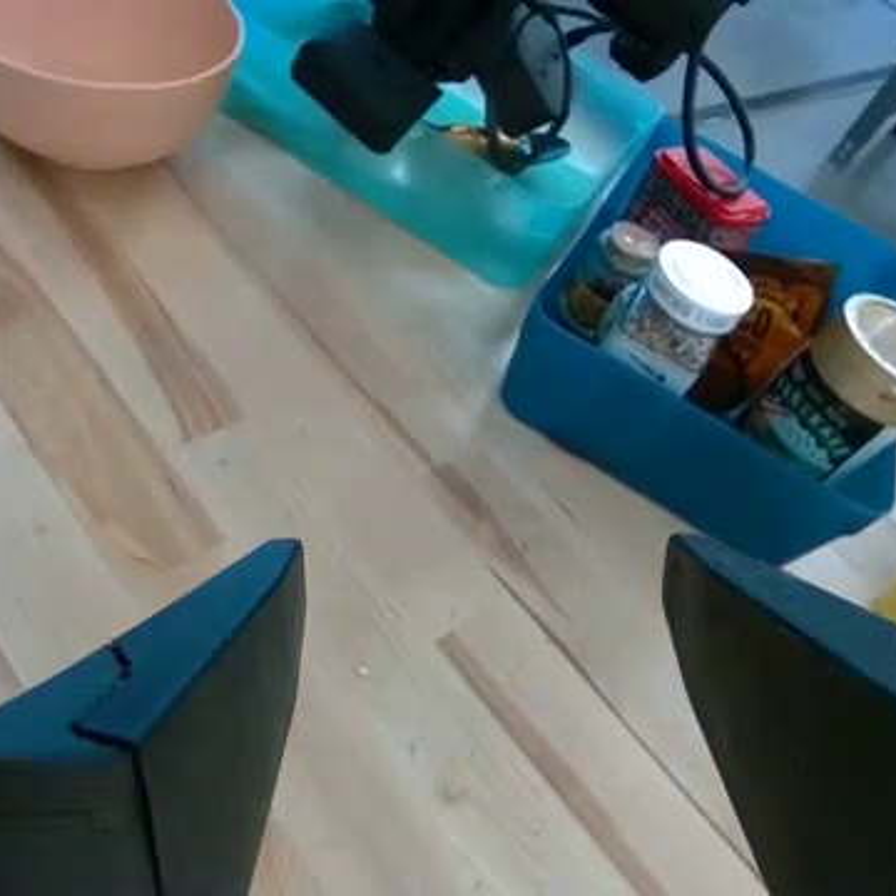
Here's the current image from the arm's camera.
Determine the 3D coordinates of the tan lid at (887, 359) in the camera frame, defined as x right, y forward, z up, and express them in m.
[0.202, 0.355, 0.037]

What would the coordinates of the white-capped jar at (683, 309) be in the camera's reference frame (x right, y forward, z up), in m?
[0.104, 0.334, 0.055]

